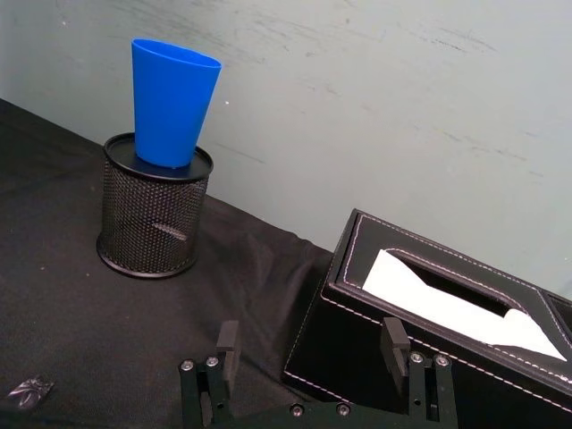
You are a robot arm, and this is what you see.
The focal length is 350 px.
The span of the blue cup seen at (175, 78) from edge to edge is 5.0 cm.
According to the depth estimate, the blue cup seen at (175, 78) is 23.0 cm from the camera.
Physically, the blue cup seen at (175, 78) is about 9.3 cm in length.
